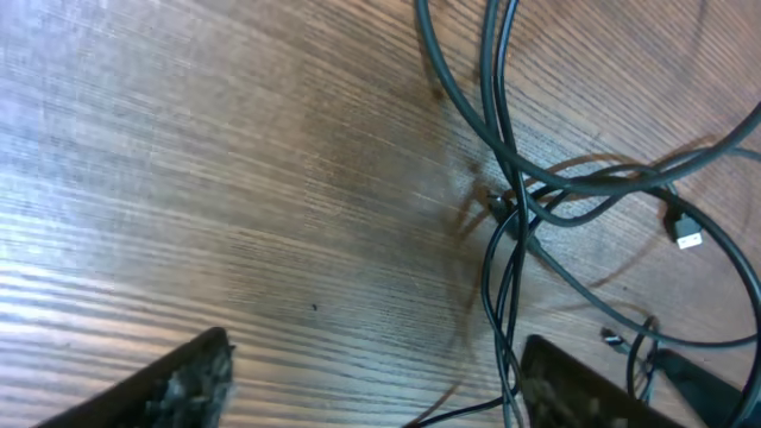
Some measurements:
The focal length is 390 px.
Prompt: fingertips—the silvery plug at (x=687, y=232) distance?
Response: 22.5 cm

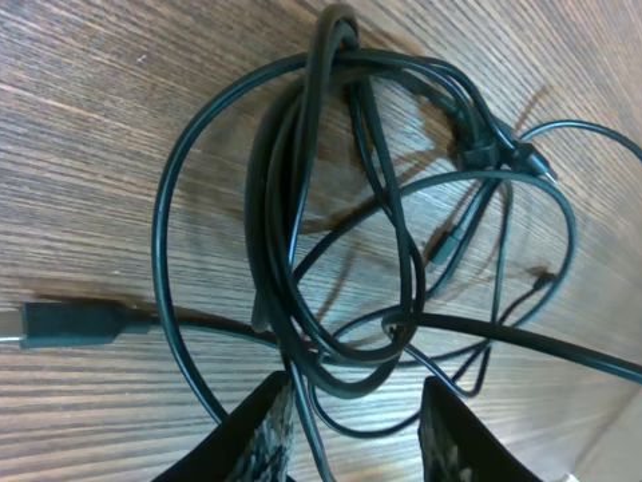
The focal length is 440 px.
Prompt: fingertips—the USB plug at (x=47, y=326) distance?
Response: 8.8 cm

